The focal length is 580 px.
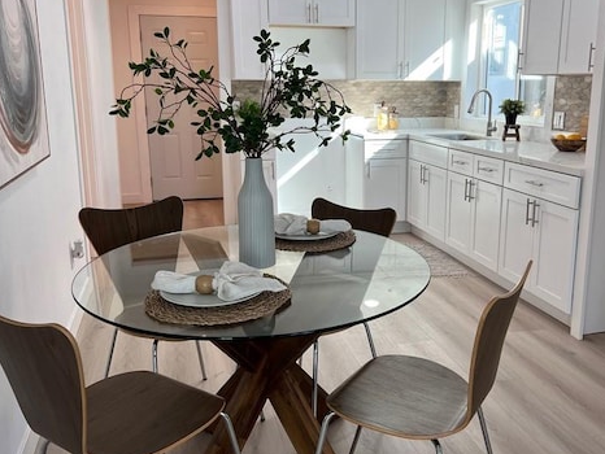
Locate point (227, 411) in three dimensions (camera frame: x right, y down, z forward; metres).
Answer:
(-0.23, 0.57, 1.83)

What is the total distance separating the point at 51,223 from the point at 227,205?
2.76 meters

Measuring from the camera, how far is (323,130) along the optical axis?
510 centimetres

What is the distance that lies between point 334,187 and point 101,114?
2.10 metres

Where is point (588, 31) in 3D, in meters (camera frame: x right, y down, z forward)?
(1.55, -1.06, 3.03)

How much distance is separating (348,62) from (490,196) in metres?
2.16

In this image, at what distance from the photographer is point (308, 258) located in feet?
6.43

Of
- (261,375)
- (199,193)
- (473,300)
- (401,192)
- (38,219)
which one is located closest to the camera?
(261,375)

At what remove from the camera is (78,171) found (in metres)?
3.73

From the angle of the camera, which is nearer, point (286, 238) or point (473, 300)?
point (286, 238)

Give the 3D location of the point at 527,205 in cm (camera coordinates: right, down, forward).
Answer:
(130, -12, 326)

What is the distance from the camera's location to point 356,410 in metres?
1.59

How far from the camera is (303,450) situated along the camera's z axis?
6.12 ft

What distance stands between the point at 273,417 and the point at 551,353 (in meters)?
1.43

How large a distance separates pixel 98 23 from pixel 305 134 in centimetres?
195

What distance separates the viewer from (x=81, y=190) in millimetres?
3792

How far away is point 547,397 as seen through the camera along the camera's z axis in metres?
2.43

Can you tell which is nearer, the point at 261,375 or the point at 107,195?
the point at 261,375

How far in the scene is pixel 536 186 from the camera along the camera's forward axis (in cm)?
317

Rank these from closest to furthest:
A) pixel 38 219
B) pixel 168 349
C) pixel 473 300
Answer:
pixel 38 219 < pixel 168 349 < pixel 473 300

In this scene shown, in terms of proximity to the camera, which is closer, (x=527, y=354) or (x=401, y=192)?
(x=527, y=354)

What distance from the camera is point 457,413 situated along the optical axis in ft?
5.15

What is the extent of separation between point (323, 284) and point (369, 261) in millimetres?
283
